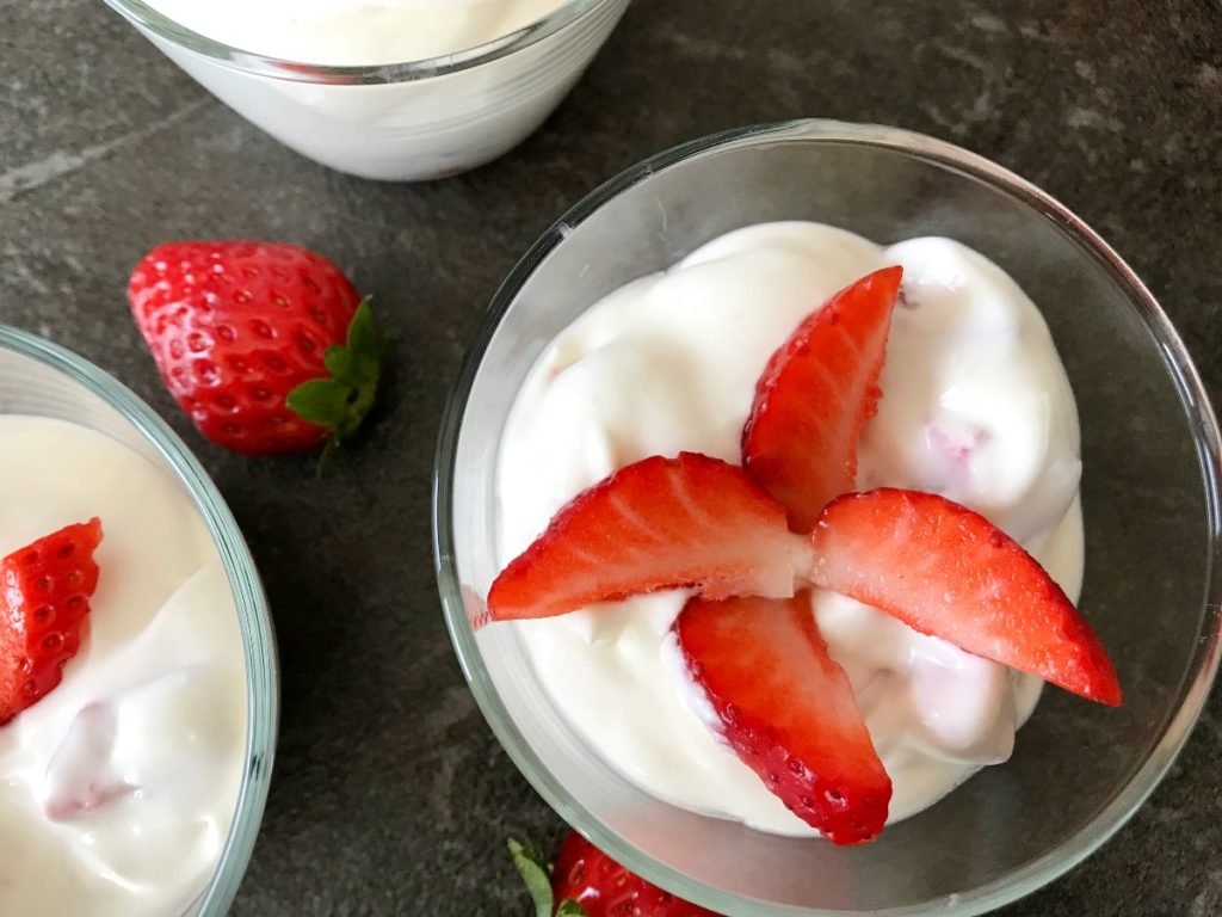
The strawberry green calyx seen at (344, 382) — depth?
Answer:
11.1 in
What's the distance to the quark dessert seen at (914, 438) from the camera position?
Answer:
10.0 in
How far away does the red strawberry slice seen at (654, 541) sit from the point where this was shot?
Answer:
9.6 in
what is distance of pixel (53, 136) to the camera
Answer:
11.9 in
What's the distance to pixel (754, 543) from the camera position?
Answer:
9.7 in
